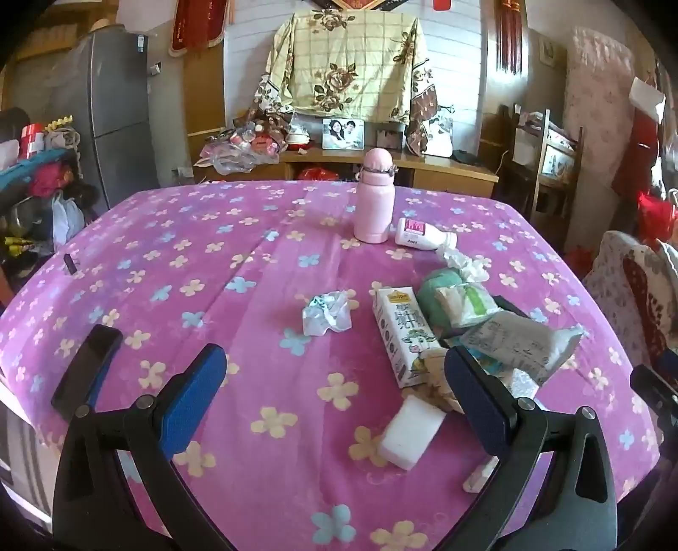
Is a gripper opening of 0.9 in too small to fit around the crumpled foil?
yep
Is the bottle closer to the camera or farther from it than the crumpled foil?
farther
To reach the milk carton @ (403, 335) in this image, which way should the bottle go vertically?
down
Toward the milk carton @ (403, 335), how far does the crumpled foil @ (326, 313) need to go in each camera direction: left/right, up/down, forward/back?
3.0 in right, 0.7 in down, 1.5 in back
